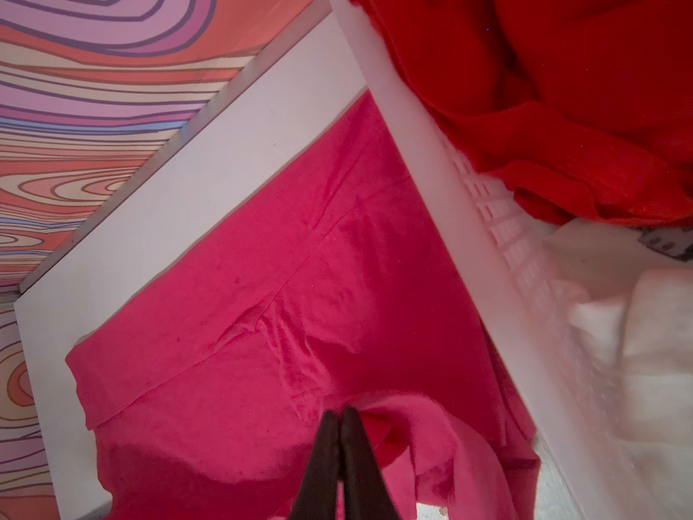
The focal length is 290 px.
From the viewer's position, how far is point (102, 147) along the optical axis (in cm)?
34.4

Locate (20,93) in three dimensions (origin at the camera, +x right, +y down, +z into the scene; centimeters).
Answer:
(-29.3, -14.1, 25.5)

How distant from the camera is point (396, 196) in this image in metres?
0.23

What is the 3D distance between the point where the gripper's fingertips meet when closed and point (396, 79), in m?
0.13

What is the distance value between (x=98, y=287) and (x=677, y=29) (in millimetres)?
611

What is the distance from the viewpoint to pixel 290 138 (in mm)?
268

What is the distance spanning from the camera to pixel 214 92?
0.32 metres

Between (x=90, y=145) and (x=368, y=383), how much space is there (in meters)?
0.40

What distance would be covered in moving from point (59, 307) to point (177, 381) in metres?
0.34

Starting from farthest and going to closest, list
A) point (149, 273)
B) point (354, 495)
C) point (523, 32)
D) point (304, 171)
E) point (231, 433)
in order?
point (149, 273), point (231, 433), point (304, 171), point (523, 32), point (354, 495)

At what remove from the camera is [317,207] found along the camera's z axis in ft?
0.84

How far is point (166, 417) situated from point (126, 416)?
10.5cm

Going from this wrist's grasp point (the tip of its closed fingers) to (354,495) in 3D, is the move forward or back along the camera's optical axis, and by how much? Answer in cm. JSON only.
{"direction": "back", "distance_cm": 3.3}

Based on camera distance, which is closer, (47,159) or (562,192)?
(562,192)

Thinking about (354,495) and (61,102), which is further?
(61,102)

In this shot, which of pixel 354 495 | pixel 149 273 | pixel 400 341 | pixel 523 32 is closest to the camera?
pixel 354 495

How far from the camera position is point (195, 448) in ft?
1.19

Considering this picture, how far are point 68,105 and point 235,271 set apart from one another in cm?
22.1

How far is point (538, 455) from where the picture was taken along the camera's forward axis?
0.20m

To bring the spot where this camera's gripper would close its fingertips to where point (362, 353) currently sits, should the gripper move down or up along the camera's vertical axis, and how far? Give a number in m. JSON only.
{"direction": "down", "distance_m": 0.025}

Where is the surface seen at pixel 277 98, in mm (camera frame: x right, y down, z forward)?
(-65, -142, 271)

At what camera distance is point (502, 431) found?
0.20 meters

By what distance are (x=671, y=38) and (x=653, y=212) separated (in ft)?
0.19

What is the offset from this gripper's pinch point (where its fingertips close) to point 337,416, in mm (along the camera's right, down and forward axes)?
(0, -5, -6)

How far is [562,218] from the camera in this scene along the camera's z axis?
0.532ft

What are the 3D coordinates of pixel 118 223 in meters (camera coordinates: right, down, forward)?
(-0.322, -0.049, 0.406)

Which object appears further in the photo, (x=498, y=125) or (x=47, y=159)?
(x=47, y=159)
